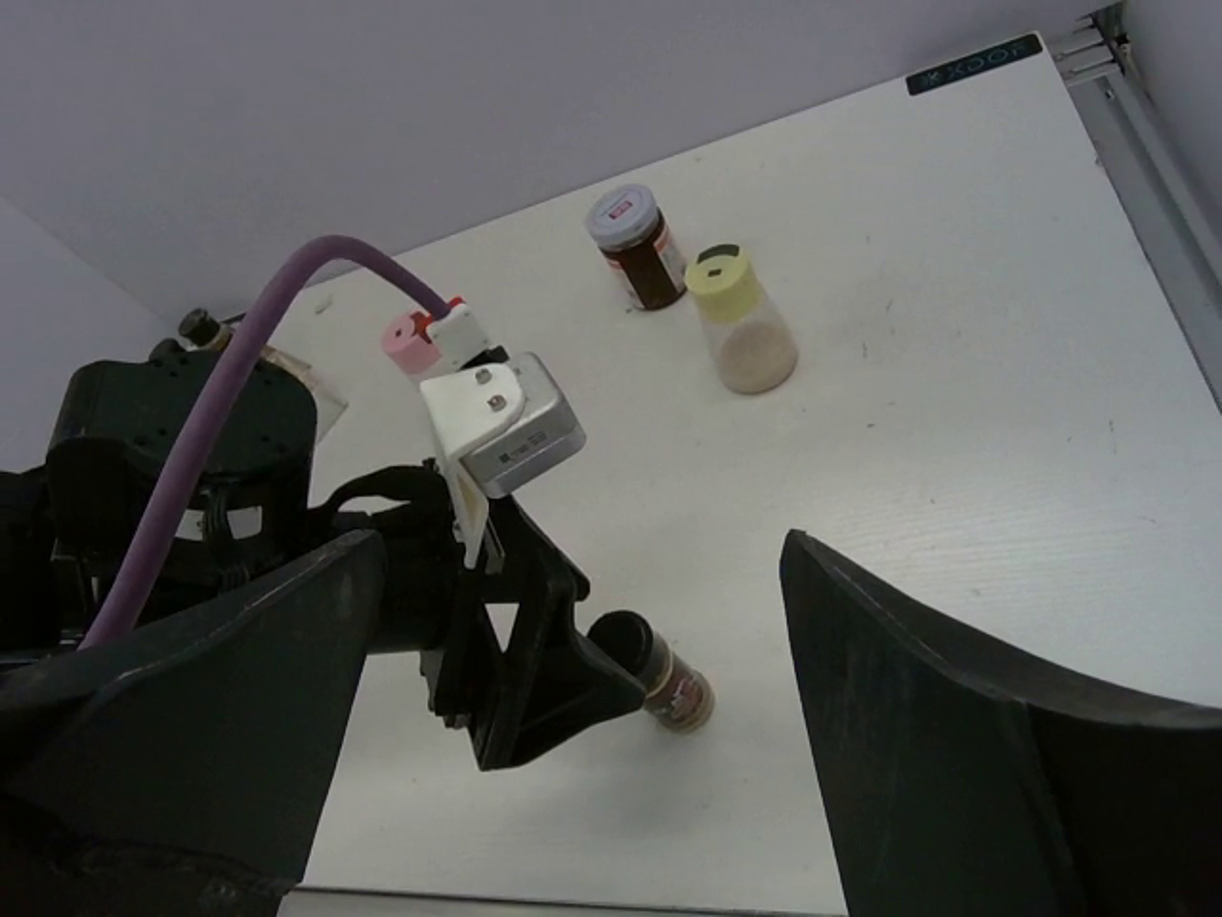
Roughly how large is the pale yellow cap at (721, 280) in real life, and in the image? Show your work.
Actual size ≈ 5.5 cm
Edge pixels: (704, 249), (742, 316)
Apparent size = √((742 − 704)² + (316 − 249)²) = 77 px
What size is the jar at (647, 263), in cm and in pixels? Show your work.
Actual size ≈ 10.7 cm
Edge pixels: (609, 192), (669, 303)
Apparent size = √((669 − 609)² + (303 − 192)²) = 126 px
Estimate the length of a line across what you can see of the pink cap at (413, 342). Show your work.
Actual size ≈ 5.1 cm
Edge pixels: (393, 322), (434, 362)
Apparent size = √((434 − 393)² + (362 − 322)²) = 57 px
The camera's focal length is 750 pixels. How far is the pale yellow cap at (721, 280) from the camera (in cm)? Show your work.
Distance = focal length × actual size ÷ apparent size = 750 × 5.5 ÷ 77 = 53.6 cm
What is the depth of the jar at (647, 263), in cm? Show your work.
Distance = focal length × actual size ÷ apparent size = 750 × 10.7 ÷ 126 = 63.7 cm
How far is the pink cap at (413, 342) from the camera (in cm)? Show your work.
Distance = focal length × actual size ÷ apparent size = 750 × 5.1 ÷ 57 = 67.1 cm
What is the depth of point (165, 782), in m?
0.079
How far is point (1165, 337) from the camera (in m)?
0.461
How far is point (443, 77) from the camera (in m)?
0.746
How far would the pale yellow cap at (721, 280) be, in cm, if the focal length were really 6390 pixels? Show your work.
Distance = focal length × actual size ÷ apparent size = 6390 × 5.5 ÷ 77 = 456.4 cm
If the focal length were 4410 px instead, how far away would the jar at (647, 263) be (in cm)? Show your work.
Distance = focal length × actual size ÷ apparent size = 4410 × 10.7 ÷ 126 = 374.5 cm
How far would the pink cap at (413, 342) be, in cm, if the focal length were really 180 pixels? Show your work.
Distance = focal length × actual size ÷ apparent size = 180 × 5.1 ÷ 57 = 16.1 cm
